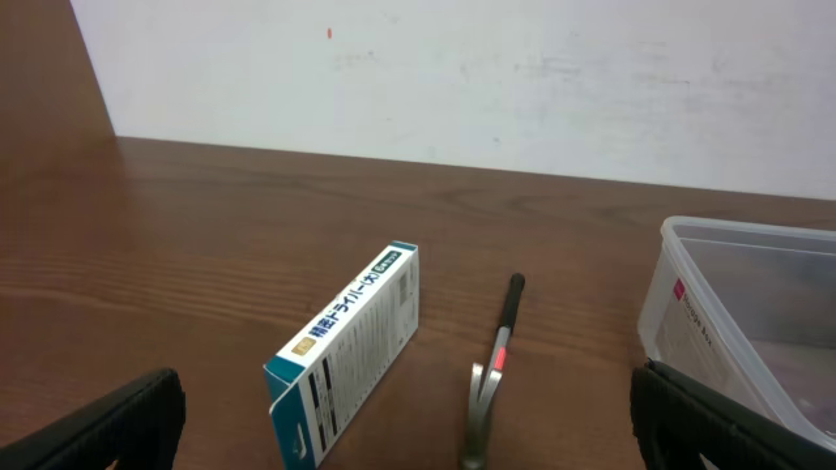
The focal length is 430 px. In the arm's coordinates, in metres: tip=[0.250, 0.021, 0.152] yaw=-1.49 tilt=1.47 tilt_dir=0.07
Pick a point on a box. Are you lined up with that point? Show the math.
Box: pixel (323, 372)
Where the gripper would land, going straight down: below the image
Gap right in the image: about -0.044 m
Gap up in the image: about 0.088 m
Image right, in the arm's axes = (cos(yaw), sin(yaw)) = (cos(-1.49), sin(-1.49)) = (0.081, -0.997)
Image up, in the arm's axes = (-sin(yaw), cos(yaw)) = (0.997, 0.081)
Move = gap right * image right + gap up * image up = -0.044 * (0.081, -0.997) + 0.088 * (0.997, 0.081) = (0.084, 0.051) m
New position = tip + move = (0.250, 0.021) + (0.084, 0.051) = (0.334, 0.072) m
Length of the move = sqrt(0.084^2 + 0.051^2) = 0.098 m
Lined up (within 0.02 m)? 0.098 >= 0.02, so no
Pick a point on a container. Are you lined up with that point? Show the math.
Container: pixel (755, 360)
Where the gripper would land, going straight down: below the image
Gap right in the image: about 0.161 m
Gap up in the image: about 0.072 m
Image right, in the arm's axes = (cos(yaw), sin(yaw)) = (cos(-1.49), sin(-1.49)) = (0.081, -0.997)
Image up, in the arm's axes = (-sin(yaw), cos(yaw)) = (0.997, 0.081)
Move = gap right * image right + gap up * image up = 0.161 * (0.081, -0.997) + 0.072 * (0.997, 0.081) = (0.085, -0.155) m
New position = tip + move = (0.250, 0.021) + (0.085, -0.155) = (0.335, -0.134) m
Length of the move = sqrt(0.085^2 + (-0.155)^2) = 0.177 m
Lined up (within 0.02 m)? 0.177 >= 0.02, so no
